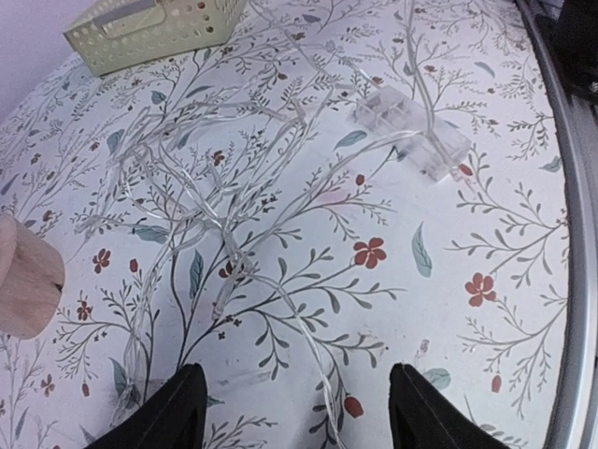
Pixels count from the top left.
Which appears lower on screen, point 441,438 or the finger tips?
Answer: Point 441,438.
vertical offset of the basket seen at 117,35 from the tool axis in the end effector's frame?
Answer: Up by 15.5 cm.
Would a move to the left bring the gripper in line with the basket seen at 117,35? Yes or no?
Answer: yes
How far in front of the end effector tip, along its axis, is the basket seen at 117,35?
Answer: Approximately 27.8 cm.
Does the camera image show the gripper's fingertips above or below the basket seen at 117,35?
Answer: Below.
